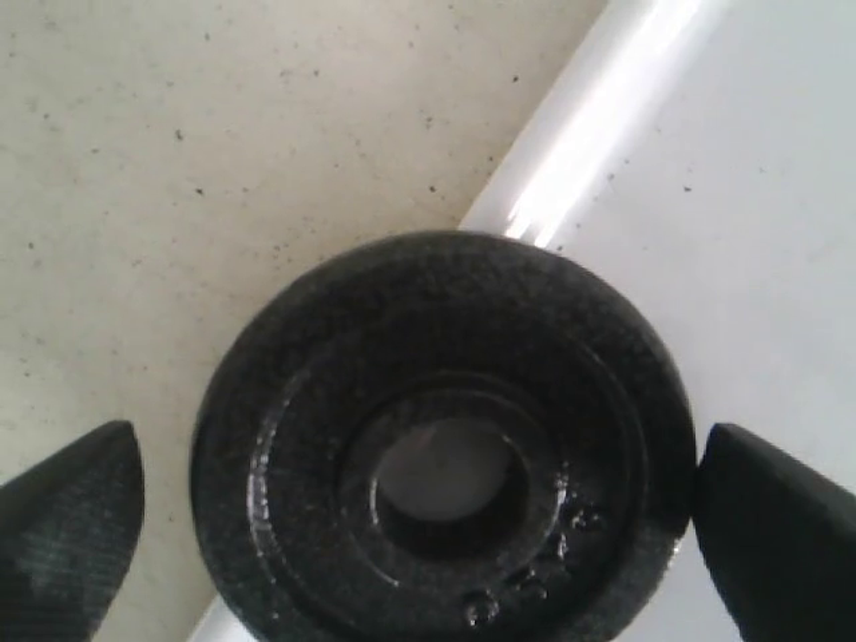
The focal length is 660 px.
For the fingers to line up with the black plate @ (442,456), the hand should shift 0.4 cm right.
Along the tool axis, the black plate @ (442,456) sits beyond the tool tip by 1.0 cm.
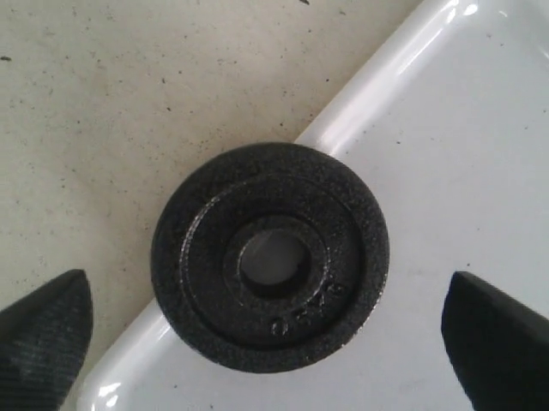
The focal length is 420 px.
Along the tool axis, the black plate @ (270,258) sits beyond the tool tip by 5.1 cm.
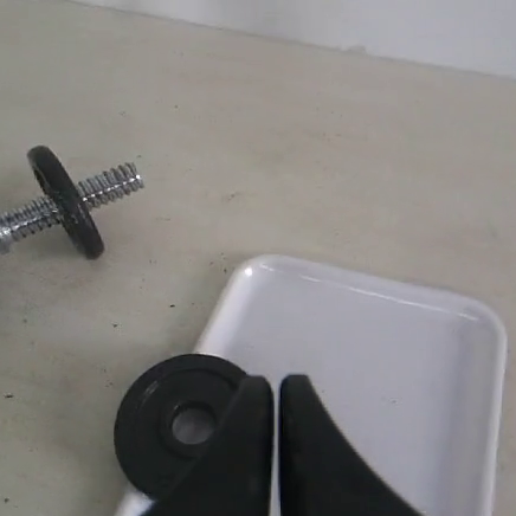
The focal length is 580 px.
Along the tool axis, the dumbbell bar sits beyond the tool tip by 32.1 cm.
